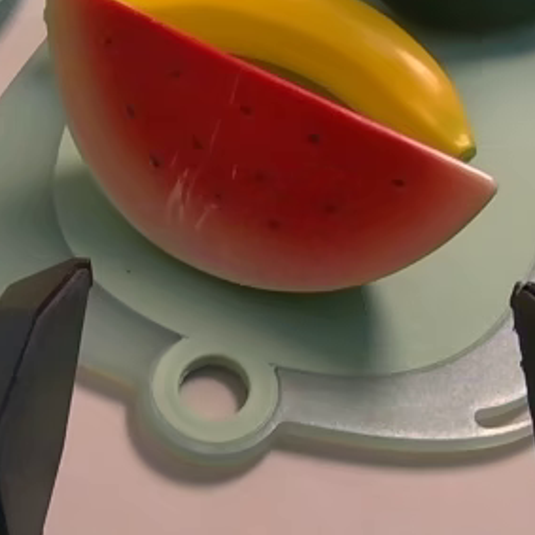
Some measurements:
Question: Dragging both straight at the camera, does the red watermelon wedge reach it before the yellow banana? Return JSON.
Answer: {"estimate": "yes"}

Question: If depth is the z coordinate along the optical axis, pointing away from the lens, is the depth of the yellow banana higher than that of the red watermelon wedge? Return JSON.
Answer: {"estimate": "yes"}

